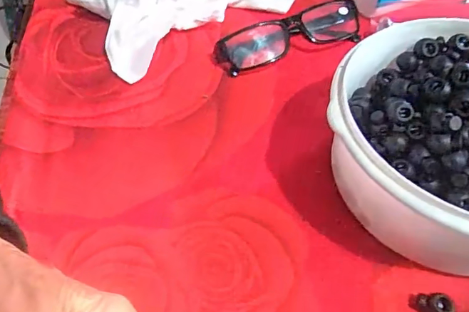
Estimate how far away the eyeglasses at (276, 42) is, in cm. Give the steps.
Opposite edges: (214, 56), (359, 15)
Actual size ≈ 13.4 cm
Size in pixels = √((359 - 214)² + (56 - 15)²) = 151 px
Focal length ≈ 450 px
Depth = focal length × actual size / size in pixels = 450 × 13.4 / 151 = 39.9 cm
